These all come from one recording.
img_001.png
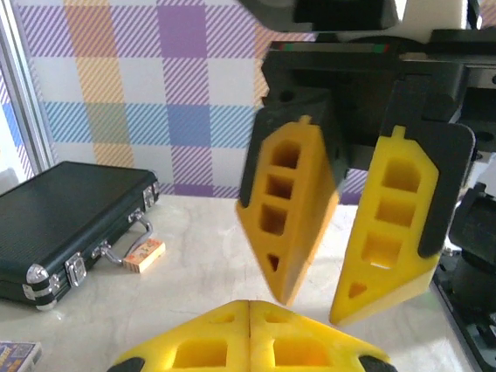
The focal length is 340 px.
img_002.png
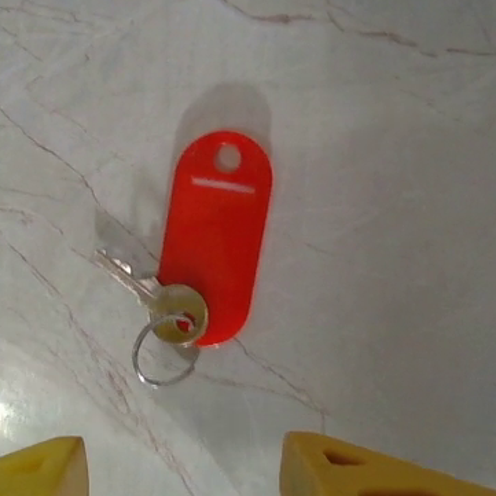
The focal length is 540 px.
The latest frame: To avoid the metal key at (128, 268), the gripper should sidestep right.
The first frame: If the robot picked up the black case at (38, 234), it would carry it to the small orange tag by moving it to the right in the frame.
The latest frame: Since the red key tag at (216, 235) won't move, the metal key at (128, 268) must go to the right in the image to meet it.
